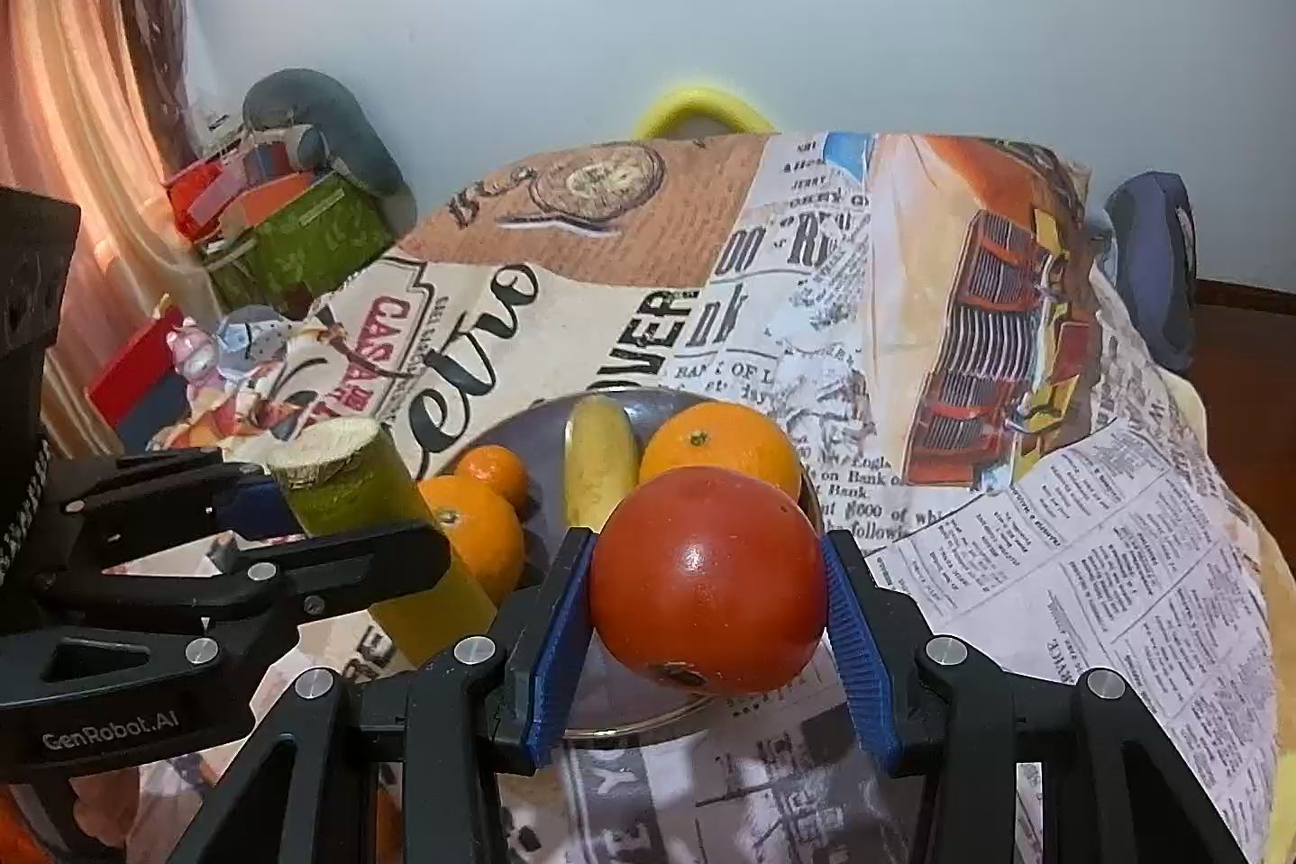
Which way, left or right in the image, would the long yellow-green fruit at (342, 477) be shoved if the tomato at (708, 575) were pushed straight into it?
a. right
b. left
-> b.
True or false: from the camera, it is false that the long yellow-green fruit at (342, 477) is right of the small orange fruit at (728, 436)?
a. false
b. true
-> b.
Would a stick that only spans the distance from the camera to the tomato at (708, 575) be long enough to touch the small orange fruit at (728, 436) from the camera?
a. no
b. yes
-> a.
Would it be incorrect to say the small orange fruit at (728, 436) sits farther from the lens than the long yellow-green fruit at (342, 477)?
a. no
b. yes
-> a.
